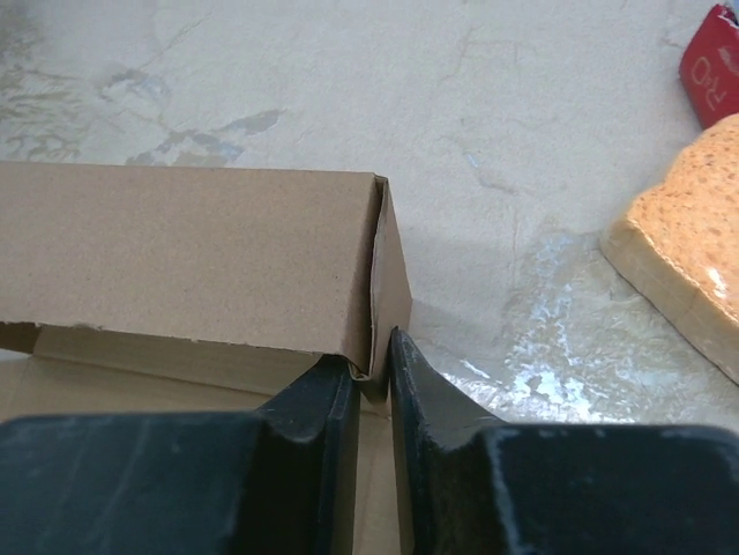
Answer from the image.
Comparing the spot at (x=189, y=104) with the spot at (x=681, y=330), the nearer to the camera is the spot at (x=681, y=330).
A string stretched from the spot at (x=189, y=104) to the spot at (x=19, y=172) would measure 144 millimetres.
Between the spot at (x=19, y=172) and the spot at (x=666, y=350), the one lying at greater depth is the spot at (x=666, y=350).
